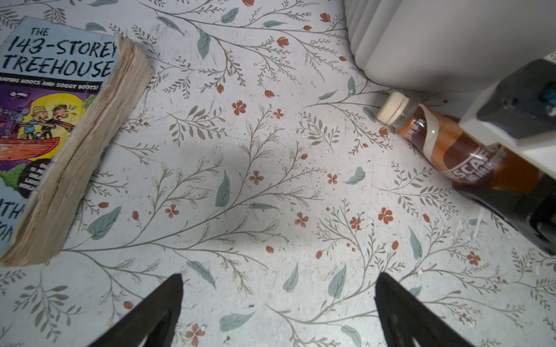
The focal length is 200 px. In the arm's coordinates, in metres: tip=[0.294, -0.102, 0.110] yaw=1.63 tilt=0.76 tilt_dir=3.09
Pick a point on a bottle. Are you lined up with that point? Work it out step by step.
Bottle: at (477, 165)
Spot straight below the gripper: (265, 260)
Error right in the picture ≈ 0.191 m
Error up in the picture ≈ 0.077 m
Picture right, in the arm's axes = (cos(yaw), sin(yaw)) = (cos(1.63), sin(1.63)) = (-0.059, 0.998)
Picture up, in the arm's axes = (-sin(yaw), cos(yaw)) = (-0.998, -0.059)
Move = error right × picture right + error up × picture up = 0.191 × (-0.059, 0.998) + 0.077 × (-0.998, -0.059) = (-0.088, 0.186) m
Target = tip + move = (0.294, -0.102) + (-0.088, 0.186) = (0.206, 0.084) m
Distance to move = √((-0.088)² + 0.186²) = 0.206 m
Lined up (within 0.02 m)? 0.206 ≥ 0.02, so no
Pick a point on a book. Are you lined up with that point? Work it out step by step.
Book: at (76, 76)
Spot straight below the gripper: (265, 260)
Error right in the picture ≈ -0.180 m
Error up in the picture ≈ 0.157 m
Picture right, in the arm's axes = (cos(yaw), sin(yaw)) = (cos(1.63), sin(1.63)) = (-0.059, 0.998)
Picture up, in the arm's axes = (-sin(yaw), cos(yaw)) = (-0.998, -0.059)
Move = error right × picture right + error up × picture up = -0.180 × (-0.059, 0.998) + 0.157 × (-0.998, -0.059) = (-0.146, -0.189) m
Target = tip + move = (0.294, -0.102) + (-0.146, -0.189) = (0.148, -0.291) m
Distance to move = √((-0.146)² + (-0.189)²) = 0.239 m
Lined up (within 0.02 m)? 0.239 ≥ 0.02, so no
